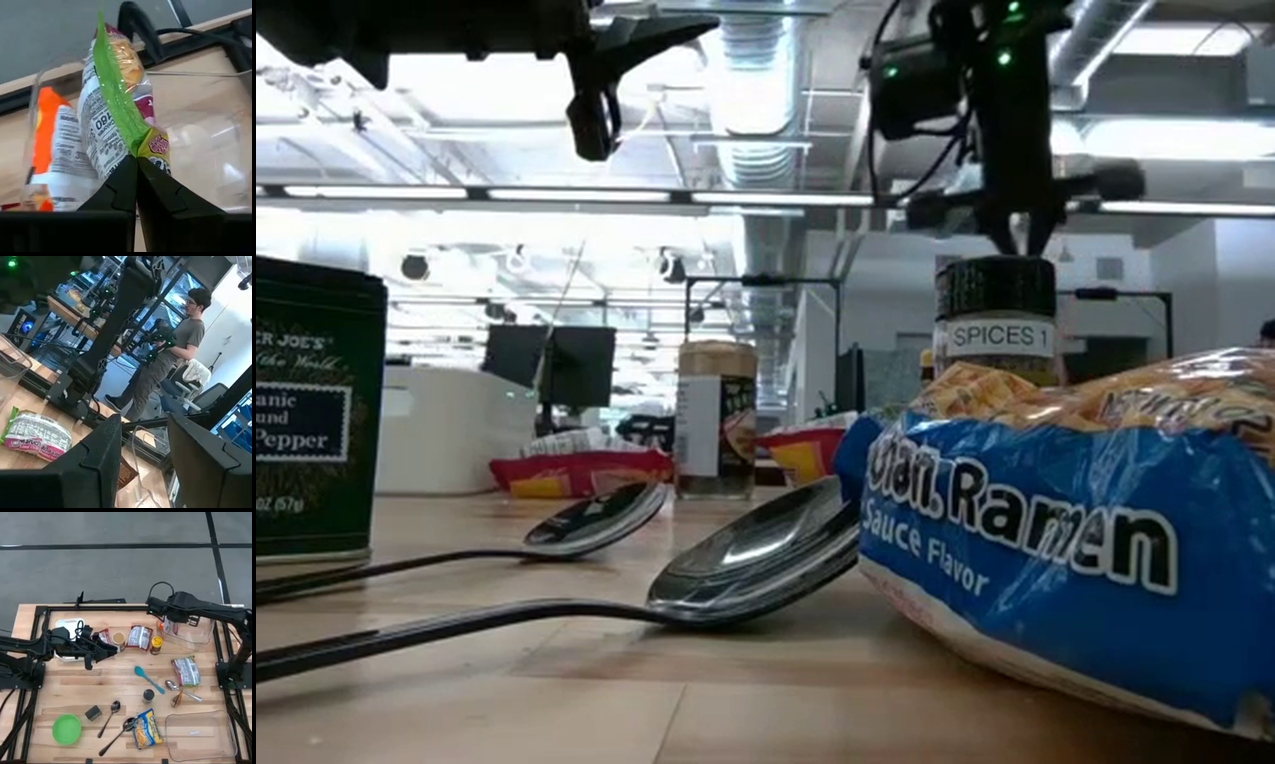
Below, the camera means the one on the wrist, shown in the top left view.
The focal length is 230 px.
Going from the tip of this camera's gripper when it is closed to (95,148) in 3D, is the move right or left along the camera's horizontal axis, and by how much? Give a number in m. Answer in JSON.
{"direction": "left", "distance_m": 0.023}

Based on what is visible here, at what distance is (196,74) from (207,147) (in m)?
0.11

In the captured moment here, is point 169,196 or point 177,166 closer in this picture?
point 169,196

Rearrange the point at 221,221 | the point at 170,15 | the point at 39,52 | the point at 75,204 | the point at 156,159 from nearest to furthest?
1. the point at 221,221
2. the point at 156,159
3. the point at 75,204
4. the point at 39,52
5. the point at 170,15

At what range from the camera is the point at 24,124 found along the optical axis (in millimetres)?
292

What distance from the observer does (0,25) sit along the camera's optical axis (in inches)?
50.82

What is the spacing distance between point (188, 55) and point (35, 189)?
0.28 metres

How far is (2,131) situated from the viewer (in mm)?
287

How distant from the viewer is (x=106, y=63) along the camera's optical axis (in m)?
0.12

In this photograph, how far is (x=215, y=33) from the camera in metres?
0.33

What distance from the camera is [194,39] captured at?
331 mm

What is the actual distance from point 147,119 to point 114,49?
45 millimetres

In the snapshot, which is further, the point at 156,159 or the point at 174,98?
the point at 174,98

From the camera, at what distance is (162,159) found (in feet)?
0.38

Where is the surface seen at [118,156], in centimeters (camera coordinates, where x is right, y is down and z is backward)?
(-0.4, 1.6, -11.6)

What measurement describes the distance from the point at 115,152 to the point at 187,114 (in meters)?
0.22

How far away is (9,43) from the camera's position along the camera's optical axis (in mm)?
1259

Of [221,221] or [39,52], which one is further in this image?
[39,52]

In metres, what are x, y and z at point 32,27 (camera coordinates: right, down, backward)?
(-0.543, -0.571, -1.296)

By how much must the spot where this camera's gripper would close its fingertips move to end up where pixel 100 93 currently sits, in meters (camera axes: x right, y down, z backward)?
(-0.020, -0.037, -0.016)

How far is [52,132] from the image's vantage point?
16.9cm

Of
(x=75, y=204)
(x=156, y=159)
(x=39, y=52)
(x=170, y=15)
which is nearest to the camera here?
(x=156, y=159)

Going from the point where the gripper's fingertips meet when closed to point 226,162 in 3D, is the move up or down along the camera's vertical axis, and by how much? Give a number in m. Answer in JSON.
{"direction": "down", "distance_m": 0.028}

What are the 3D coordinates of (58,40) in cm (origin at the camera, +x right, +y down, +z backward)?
(-38.6, -48.8, -128.2)

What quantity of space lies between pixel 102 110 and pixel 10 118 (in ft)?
0.72

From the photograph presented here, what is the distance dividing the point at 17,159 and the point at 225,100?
29.0 centimetres

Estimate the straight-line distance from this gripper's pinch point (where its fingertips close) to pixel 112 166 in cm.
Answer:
1.6
